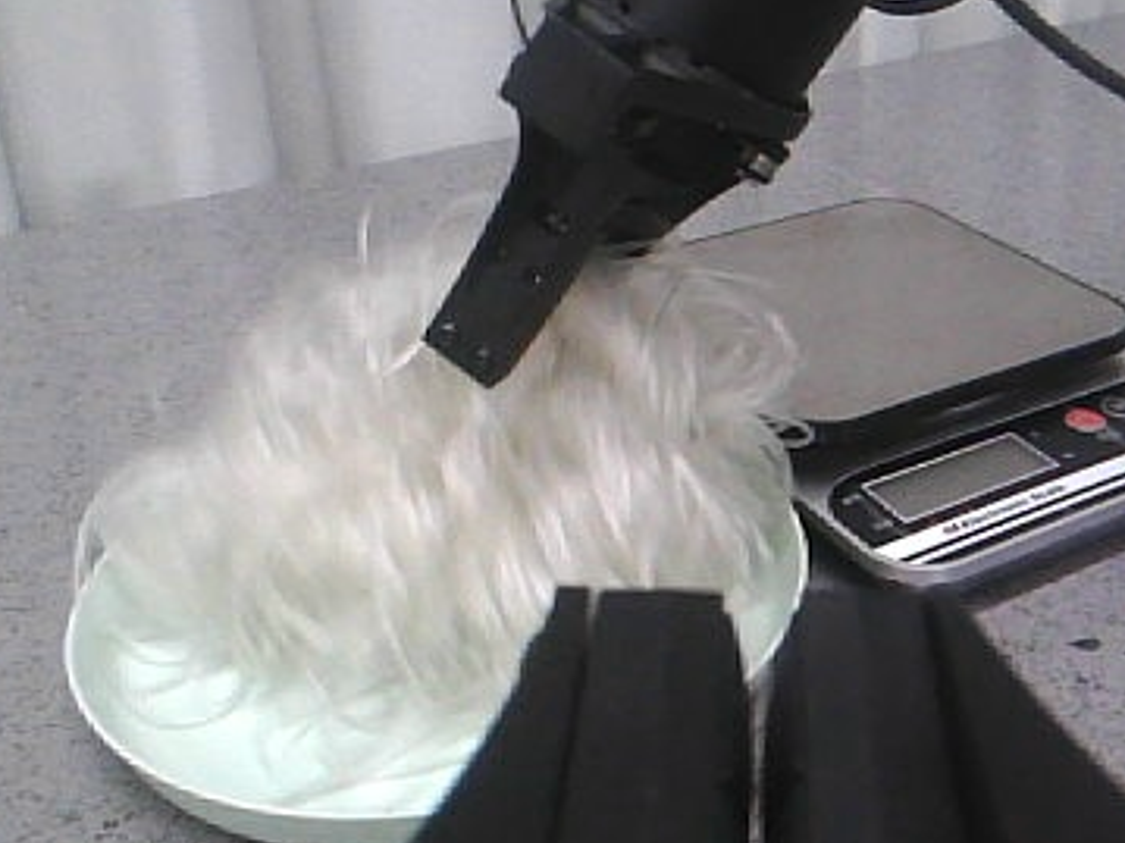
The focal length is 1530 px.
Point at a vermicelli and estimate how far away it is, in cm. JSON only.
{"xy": [449, 490], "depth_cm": 36.1}
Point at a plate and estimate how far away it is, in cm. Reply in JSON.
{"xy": [286, 788], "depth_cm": 34.2}
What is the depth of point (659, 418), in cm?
36.9
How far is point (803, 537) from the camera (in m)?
0.426
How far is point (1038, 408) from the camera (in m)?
0.460
